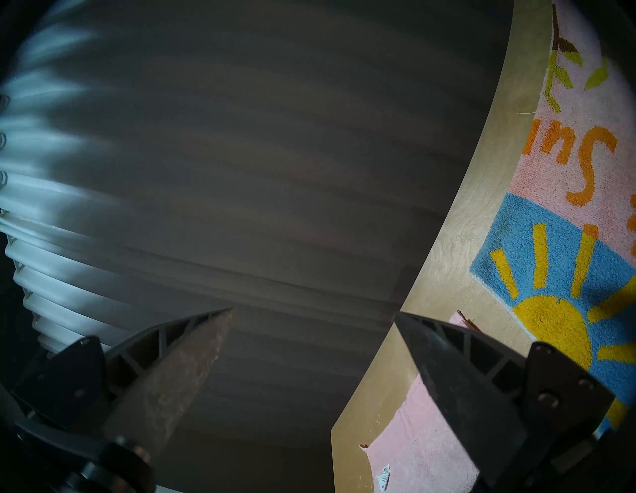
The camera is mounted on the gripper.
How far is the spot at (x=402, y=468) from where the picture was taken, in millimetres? 304 mm
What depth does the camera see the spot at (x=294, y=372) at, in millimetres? 1332 mm
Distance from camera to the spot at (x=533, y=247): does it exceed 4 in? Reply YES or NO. YES
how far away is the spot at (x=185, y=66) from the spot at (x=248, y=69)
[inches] 8.7 in
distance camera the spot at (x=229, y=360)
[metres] 1.303 m
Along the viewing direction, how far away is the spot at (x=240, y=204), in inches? 36.3 in
